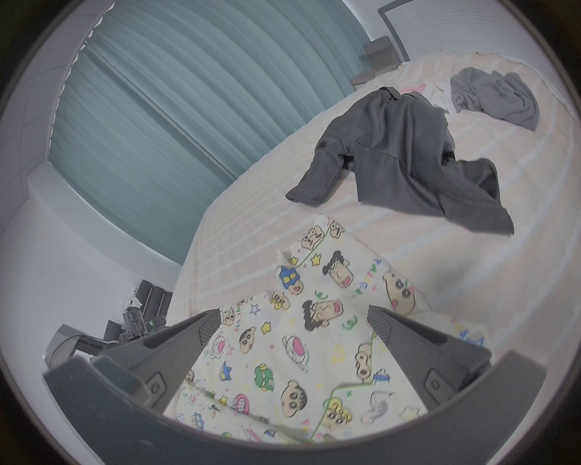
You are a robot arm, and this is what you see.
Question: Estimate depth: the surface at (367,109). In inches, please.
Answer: 10.7 in.

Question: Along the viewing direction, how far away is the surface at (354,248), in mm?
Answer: 226 mm.

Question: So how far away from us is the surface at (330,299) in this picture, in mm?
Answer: 213 mm.

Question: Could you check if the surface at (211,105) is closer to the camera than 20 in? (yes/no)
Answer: No.

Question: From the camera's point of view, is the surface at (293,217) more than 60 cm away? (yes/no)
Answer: No.

